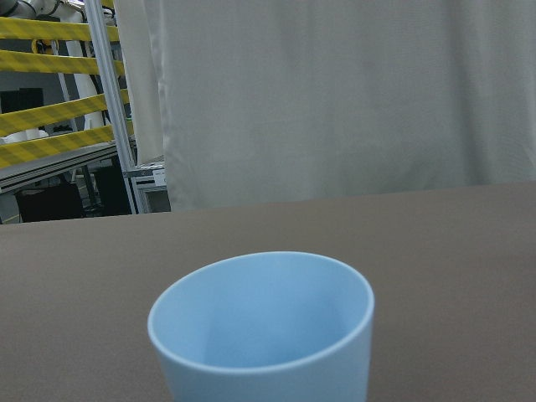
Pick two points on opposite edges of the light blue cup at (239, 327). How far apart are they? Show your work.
Physical span ≈ 9.0 cm
Opposite edges: (148, 327), (371, 327)
Apparent span = 371 − 148 = 223 px
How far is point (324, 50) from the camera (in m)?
1.010
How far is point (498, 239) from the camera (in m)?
0.340
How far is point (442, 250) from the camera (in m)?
0.335
